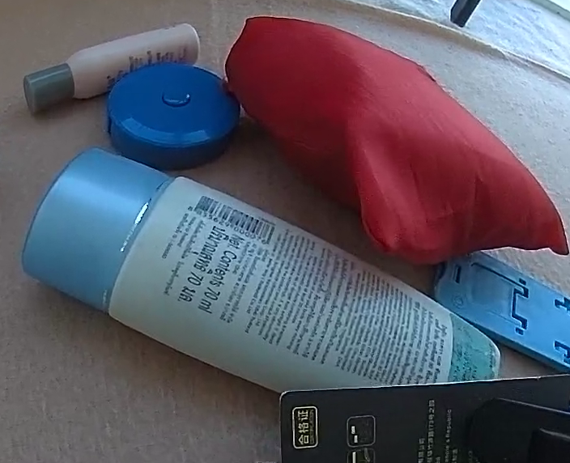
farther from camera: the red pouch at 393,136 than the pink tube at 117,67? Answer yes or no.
no
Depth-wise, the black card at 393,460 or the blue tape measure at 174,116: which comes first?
The black card is closer.
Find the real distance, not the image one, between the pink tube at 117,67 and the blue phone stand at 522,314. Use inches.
My estimate is 7.1 inches.
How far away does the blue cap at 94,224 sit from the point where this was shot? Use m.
Estimated at 0.118 meters.
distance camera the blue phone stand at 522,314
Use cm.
About 17.0 centimeters from the camera.
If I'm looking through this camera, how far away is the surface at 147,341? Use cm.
Roughly 13.2 centimeters.
